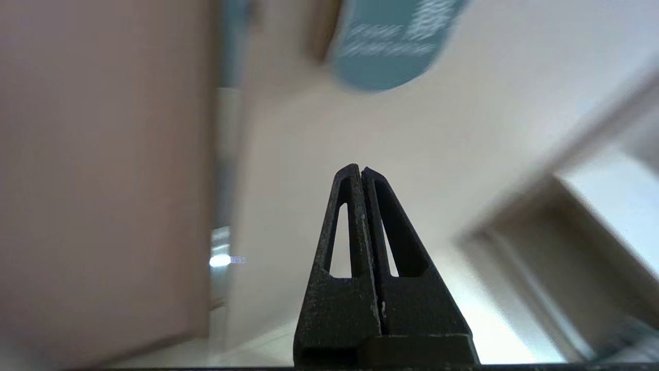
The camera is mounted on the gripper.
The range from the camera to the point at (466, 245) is 1303 mm.
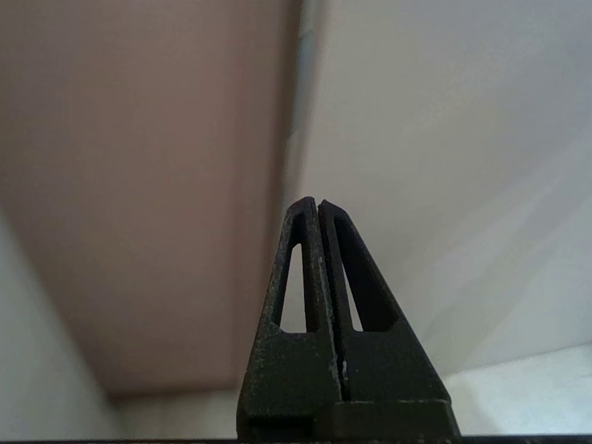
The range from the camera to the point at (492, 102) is 429 mm.
